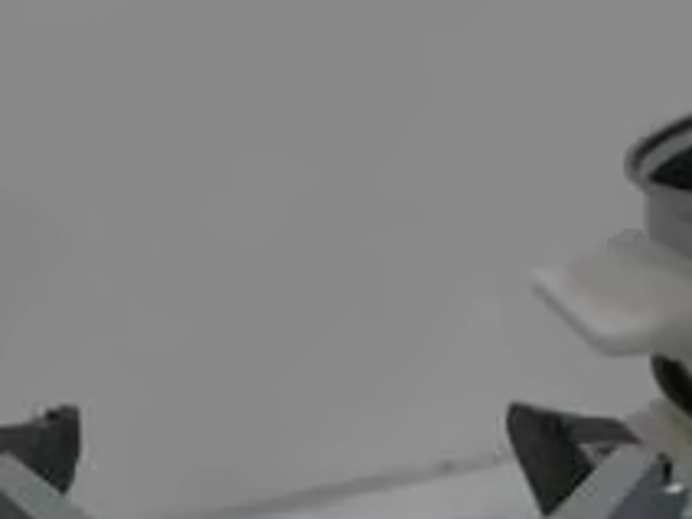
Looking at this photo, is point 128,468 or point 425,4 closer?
point 425,4

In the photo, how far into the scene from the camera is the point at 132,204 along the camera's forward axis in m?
0.658

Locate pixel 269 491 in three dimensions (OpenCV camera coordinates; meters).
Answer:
(-0.052, 0.147, 0.702)

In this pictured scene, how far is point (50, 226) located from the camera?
2.164 ft

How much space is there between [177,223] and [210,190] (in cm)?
2.9

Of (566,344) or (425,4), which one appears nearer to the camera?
(425,4)

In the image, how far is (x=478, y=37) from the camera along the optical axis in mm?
645

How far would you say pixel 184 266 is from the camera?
0.669 m

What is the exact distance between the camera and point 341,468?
2.299ft

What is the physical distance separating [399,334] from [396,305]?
0.019 m

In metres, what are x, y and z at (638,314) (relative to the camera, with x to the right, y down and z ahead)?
(0.080, 0.015, 0.309)

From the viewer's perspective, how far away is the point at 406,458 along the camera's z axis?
2.301 feet

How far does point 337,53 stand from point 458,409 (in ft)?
0.774

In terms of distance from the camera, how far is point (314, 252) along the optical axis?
670 mm

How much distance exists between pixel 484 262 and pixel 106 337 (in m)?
0.242

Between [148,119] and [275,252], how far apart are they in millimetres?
114

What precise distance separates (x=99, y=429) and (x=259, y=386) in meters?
0.107

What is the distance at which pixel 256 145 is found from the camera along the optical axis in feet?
2.144

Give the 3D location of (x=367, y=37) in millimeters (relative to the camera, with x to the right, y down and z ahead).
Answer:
(11, -134, 642)

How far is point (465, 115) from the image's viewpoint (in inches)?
25.81
